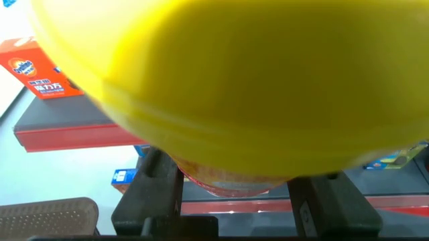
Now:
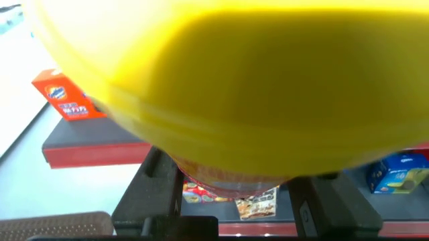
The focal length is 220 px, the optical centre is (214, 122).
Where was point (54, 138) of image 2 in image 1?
[28, 119]
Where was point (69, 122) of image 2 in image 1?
[43, 101]
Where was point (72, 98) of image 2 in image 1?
[43, 73]
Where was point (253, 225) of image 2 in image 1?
[246, 203]
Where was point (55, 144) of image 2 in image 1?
[30, 126]
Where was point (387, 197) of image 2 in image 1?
[379, 172]
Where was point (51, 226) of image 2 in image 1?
[31, 214]
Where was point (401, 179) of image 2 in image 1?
[395, 155]
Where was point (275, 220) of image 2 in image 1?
[269, 197]
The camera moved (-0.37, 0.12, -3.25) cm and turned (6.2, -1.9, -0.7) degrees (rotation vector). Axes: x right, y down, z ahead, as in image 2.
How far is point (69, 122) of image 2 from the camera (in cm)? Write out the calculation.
In image 1: (43, 101)
Lens distortion: small
Without the rotation = (43, 101) rotated by (-6.2, 1.9, 0.7) degrees = (55, 123)
Disparity in x = 55 - 69 = -14 px
Pixels from centre = 55 - 214 = -159 px
Depth = (focal length * move right - pixels from centre * move ahead) / disparity = (220 * (-0.37) - (-159) * (-3.25)) / (-14) = (-81.4 - 516.75) / (-14) = -598.15 / (-14) = 42.7 cm
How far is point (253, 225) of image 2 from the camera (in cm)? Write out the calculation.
In image 1: (246, 203)
Lens distortion: small
Without the rotation = (246, 203) rotated by (-6.2, 1.9, 0.7) degrees = (254, 232)
Disparity in y = 232 - 225 = 7 px, too small to triangulate
Depth ~ 64.1 cm
